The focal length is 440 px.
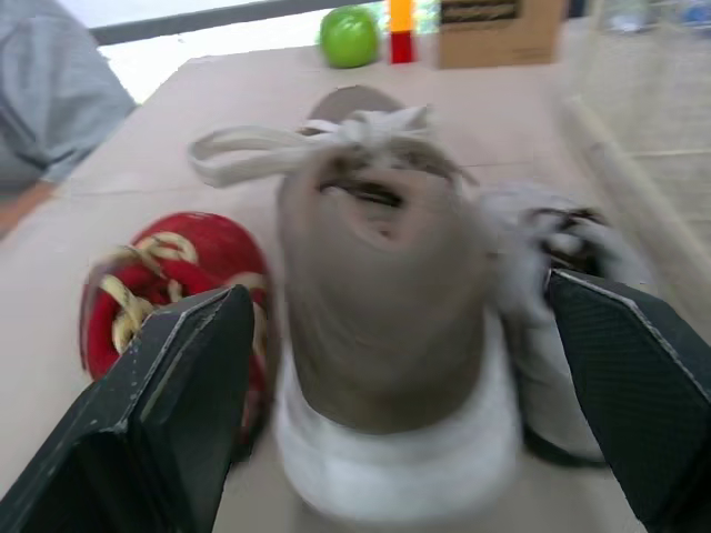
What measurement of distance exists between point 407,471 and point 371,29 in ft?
1.514

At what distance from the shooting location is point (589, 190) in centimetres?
25.0

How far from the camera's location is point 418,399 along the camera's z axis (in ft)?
0.342

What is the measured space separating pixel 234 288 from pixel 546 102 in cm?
33.7

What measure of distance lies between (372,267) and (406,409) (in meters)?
0.037

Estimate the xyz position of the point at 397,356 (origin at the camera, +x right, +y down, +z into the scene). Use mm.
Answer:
(9, 21, 99)

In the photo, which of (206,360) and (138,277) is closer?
(206,360)

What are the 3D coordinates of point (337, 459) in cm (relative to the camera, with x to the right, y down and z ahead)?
(-0.6, 5.0, 11.3)

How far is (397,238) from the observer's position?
10.0 centimetres

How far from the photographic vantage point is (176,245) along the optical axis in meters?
0.177

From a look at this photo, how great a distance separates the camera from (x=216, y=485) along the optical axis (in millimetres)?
70

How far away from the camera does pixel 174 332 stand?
7.0 cm

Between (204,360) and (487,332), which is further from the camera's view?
(487,332)

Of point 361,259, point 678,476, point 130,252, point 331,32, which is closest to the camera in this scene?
point 678,476

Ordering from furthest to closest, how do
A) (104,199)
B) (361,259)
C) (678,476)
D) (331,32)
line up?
(331,32) → (104,199) → (361,259) → (678,476)

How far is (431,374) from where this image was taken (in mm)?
103

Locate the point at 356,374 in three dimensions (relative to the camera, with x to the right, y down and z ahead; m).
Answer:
(-0.001, 0.025, 0.101)

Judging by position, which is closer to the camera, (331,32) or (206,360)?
(206,360)

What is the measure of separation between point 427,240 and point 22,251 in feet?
0.931

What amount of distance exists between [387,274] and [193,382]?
45 mm

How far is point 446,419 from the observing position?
113 millimetres

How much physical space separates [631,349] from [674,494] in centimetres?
2.1

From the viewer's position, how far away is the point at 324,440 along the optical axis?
0.379 ft
